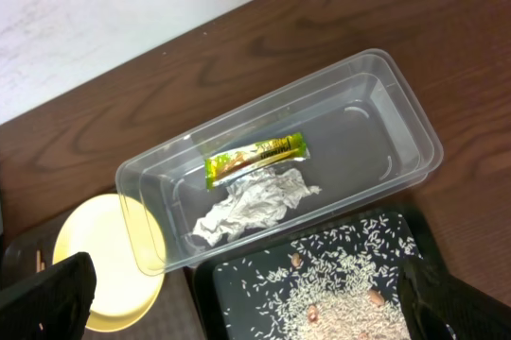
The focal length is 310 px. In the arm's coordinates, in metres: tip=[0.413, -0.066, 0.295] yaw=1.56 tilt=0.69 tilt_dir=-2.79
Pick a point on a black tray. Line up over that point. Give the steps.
Black tray: pixel (250, 253)
Going straight down, the gripper lands at: (310, 246)
Error right in the image ≈ -0.076 m
Error up in the image ≈ -0.011 m
Image right, in the arm's axes = (cos(yaw), sin(yaw)) = (cos(1.56), sin(1.56)) = (0.011, 1.000)
Image up, in the arm's axes = (-sin(yaw), cos(yaw)) = (-1.000, 0.011)
Move = error right × image right + error up × image up = -0.076 × (0.011, 1.000) + (-0.011) × (-1.000, 0.011) = (0.010, -0.076) m
New position = tip + move = (0.413, -0.066) + (0.010, -0.076) = (0.423, -0.142) m
Length of the move = √(0.010² + (-0.076)²) = 0.077 m
Already lined up (within 0.02 m)? 0.077 ≥ 0.02, so no
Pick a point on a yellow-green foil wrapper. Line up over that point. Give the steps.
Yellow-green foil wrapper: pixel (241, 160)
Going straight down, the gripper lands at: (310, 246)
Error right in the image ≈ -0.081 m
Error up in the image ≈ 0.107 m
Image right, in the arm's axes = (cos(yaw), sin(yaw)) = (cos(1.56), sin(1.56)) = (0.011, 1.000)
Image up, in the arm's axes = (-sin(yaw), cos(yaw)) = (-1.000, 0.011)
Move = error right × image right + error up × image up = -0.081 × (0.011, 1.000) + 0.107 × (-1.000, 0.011) = (-0.108, -0.080) m
New position = tip + move = (0.413, -0.066) + (-0.108, -0.080) = (0.305, -0.146) m
Length of the move = √((-0.108)² + (-0.080)²) = 0.134 m
Already lined up (within 0.02 m)? 0.134 ≥ 0.02, so no
